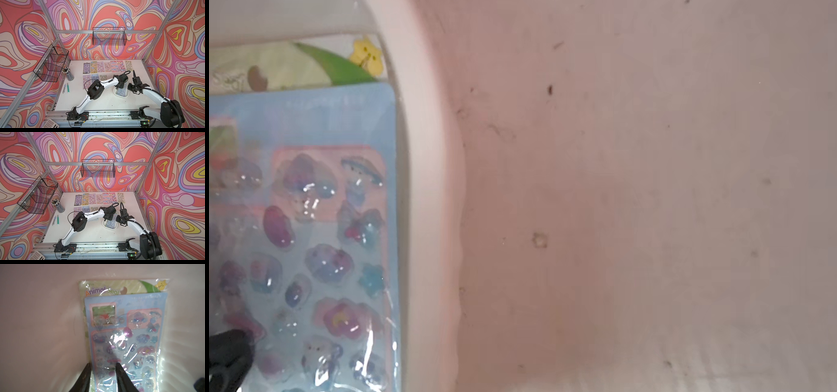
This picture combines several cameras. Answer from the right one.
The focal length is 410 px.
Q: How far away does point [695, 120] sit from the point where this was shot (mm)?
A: It's 121 mm away.
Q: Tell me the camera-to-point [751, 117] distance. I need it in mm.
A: Its depth is about 120 mm.
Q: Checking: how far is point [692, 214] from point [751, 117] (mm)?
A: Roughly 25 mm in a straight line.
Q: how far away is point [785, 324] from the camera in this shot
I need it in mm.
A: Estimated at 120 mm.
